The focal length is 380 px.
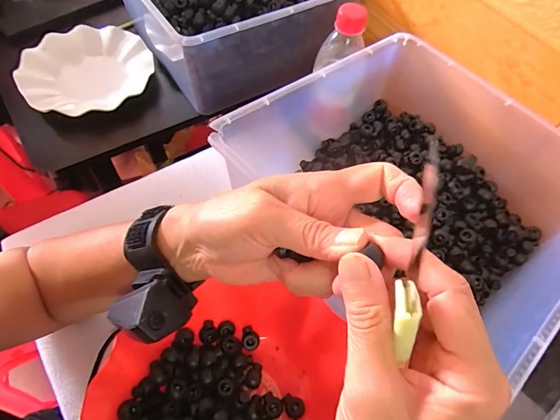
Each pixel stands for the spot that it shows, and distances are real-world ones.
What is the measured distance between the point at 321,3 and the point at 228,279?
1.347ft

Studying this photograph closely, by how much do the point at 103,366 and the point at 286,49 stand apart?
44.5 centimetres

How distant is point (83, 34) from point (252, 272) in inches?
21.93

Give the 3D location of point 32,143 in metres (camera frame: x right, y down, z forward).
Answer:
(-0.338, -0.091, 0.525)

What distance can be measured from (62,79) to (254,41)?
0.296 meters

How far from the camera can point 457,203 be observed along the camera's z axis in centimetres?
45.7

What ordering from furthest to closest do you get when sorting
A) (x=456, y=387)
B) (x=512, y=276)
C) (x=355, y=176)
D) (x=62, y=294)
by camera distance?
(x=512, y=276)
(x=62, y=294)
(x=355, y=176)
(x=456, y=387)

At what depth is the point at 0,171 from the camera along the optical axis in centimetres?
85.8

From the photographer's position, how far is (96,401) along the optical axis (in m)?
0.298

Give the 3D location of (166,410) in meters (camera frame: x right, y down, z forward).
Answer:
(-0.097, 0.171, 0.329)

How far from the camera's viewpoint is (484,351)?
0.158 m

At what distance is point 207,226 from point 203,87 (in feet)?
1.212

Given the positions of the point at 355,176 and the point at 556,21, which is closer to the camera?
the point at 355,176

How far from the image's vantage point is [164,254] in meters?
0.260

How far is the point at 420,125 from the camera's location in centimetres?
48.1

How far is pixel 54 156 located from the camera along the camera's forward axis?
1.748 ft

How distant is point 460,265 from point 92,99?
0.531m

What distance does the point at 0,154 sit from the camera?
0.833 m

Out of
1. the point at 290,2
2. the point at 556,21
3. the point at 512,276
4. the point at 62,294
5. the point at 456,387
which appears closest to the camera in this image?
the point at 456,387

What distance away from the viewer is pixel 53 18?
0.614 meters

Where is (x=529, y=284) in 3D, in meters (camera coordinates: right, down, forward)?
(0.241, 0.072, 0.369)

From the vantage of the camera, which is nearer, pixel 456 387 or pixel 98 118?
pixel 456 387

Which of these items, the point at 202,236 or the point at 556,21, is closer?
the point at 202,236
